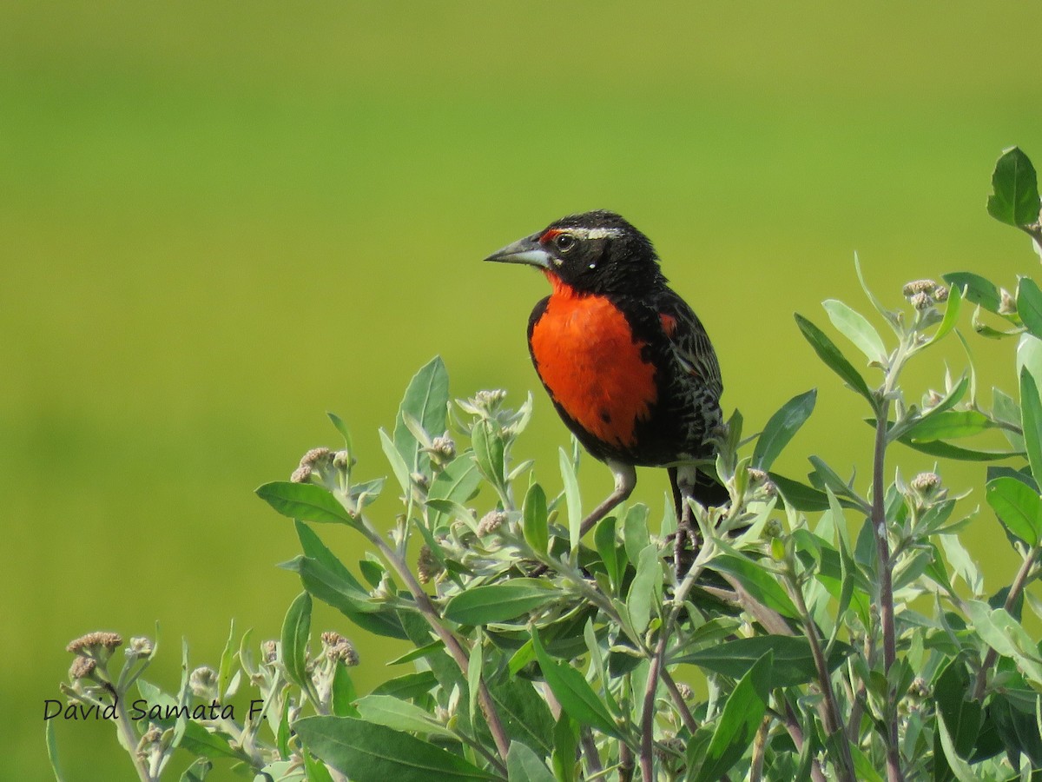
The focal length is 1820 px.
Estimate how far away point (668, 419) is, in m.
0.58
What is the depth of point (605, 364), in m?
0.57
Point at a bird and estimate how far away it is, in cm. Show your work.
Pixel: (625, 360)
Opposite edges: (563, 219), (694, 544)
Size in the image = √((694 − 563)² + (544 − 219)²) = 350 px
Actual size ≈ 11.3 cm
Depth = focal length × actual size ÷ size in the image = 1820 × 11.3 ÷ 350 = 58.8 cm
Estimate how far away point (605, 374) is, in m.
0.57
